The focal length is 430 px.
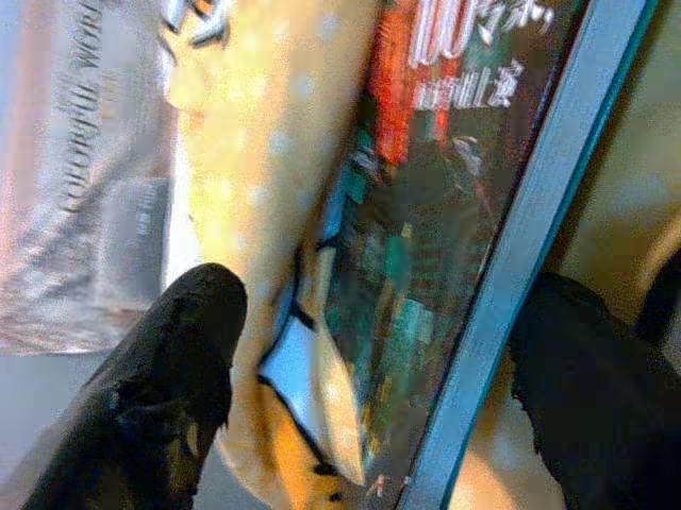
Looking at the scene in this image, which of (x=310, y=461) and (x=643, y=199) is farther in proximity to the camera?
(x=310, y=461)

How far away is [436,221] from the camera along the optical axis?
102 millimetres

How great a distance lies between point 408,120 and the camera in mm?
128

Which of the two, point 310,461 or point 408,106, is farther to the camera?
point 310,461

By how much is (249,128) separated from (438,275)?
0.144 m

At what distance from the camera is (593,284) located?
9.0cm

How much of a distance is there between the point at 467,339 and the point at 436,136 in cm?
5.1

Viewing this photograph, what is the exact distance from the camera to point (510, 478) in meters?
0.100

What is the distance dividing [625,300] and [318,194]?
152 millimetres

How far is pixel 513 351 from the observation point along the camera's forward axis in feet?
0.270

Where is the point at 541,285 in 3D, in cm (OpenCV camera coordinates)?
(3.7, 0.6, 7.9)

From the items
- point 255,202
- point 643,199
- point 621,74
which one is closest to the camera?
point 621,74

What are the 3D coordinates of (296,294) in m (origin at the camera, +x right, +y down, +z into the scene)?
(-0.025, 0.024, 0.251)

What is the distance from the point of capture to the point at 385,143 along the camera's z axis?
5.89 inches

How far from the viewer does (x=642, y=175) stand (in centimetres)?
8.6

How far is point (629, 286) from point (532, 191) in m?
0.037

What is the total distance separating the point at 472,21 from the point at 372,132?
7.4 cm

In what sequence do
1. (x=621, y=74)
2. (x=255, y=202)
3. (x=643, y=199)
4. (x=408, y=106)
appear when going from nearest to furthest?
(x=621, y=74), (x=643, y=199), (x=408, y=106), (x=255, y=202)

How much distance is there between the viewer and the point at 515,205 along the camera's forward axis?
0.245 feet

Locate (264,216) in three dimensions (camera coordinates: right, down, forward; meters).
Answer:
(-0.037, -0.018, 0.214)

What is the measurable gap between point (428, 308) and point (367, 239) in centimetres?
6.6

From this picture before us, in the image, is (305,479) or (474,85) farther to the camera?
(305,479)

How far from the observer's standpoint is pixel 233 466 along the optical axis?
28.0cm
